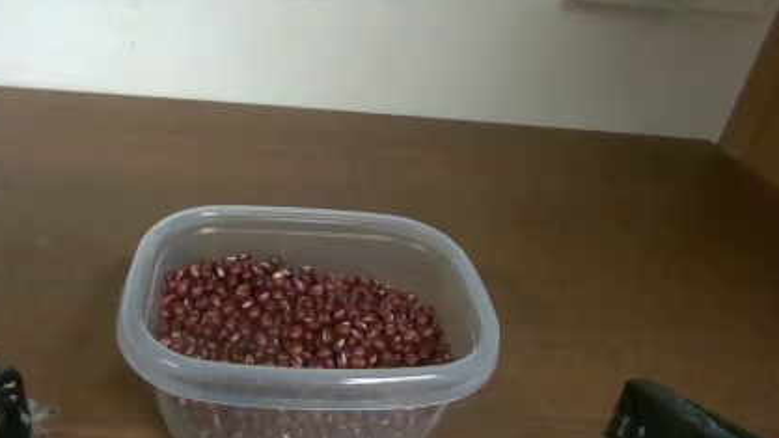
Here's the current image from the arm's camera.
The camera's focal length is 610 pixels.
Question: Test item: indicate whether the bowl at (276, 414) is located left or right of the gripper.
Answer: Left.

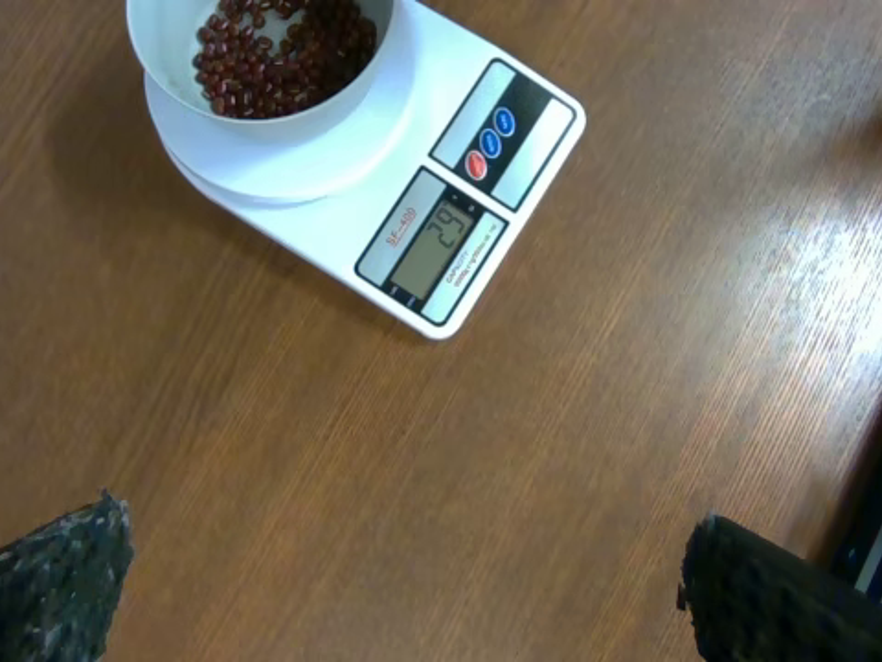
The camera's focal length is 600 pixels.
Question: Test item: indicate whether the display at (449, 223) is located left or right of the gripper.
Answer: Right.

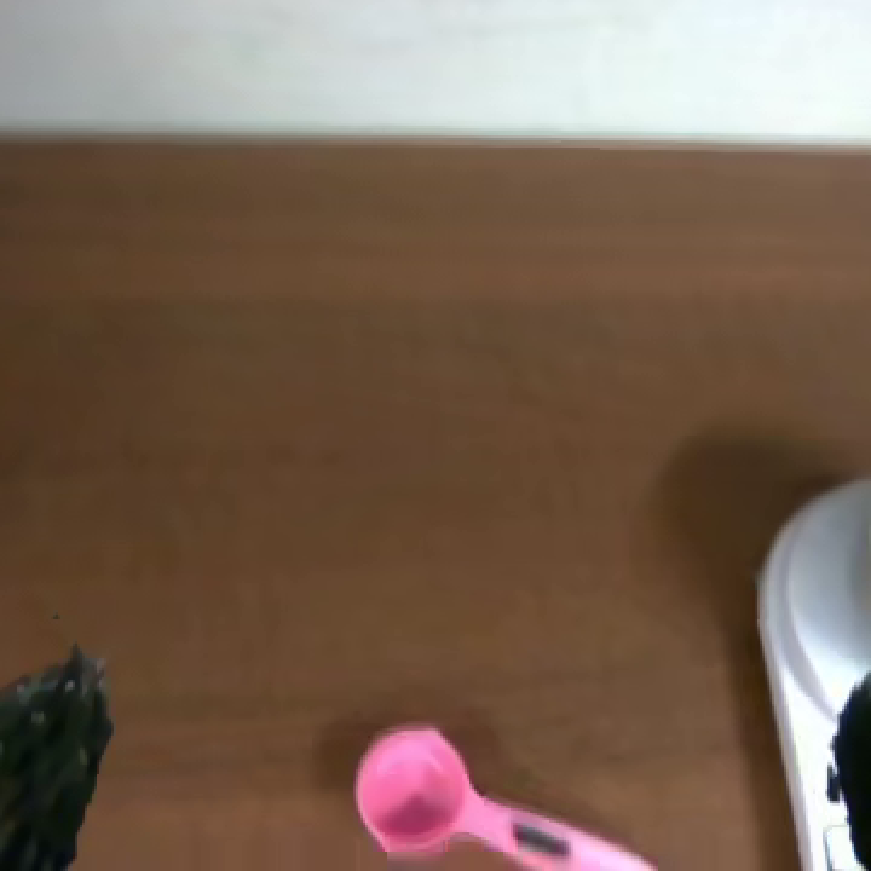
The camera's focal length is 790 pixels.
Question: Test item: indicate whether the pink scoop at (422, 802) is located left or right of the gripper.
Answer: Left.

